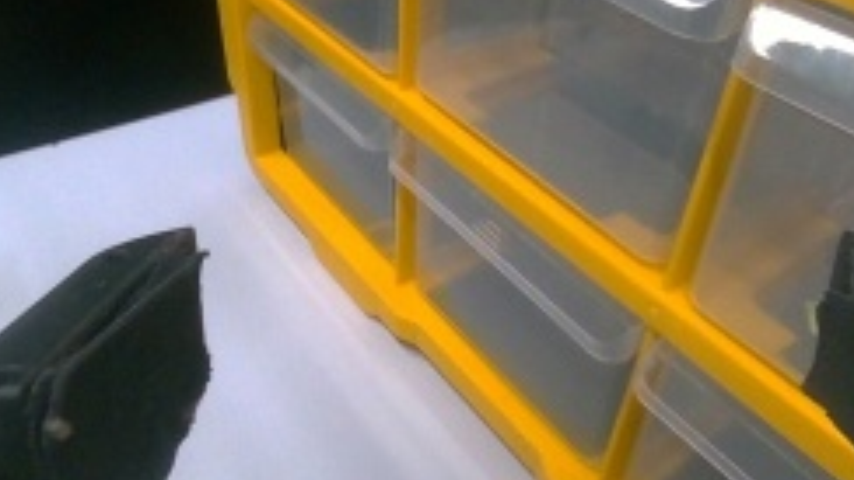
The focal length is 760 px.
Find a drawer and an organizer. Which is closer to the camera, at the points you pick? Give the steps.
Drawer: pixel (572, 327), depth ≈ 22.0 cm
Organizer: pixel (579, 19), depth ≈ 19.3 cm
Compare the depths: 19.3 < 22.0
Closer to the camera: organizer
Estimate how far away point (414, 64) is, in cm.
26.2
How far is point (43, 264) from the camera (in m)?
0.36
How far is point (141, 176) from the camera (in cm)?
42.1
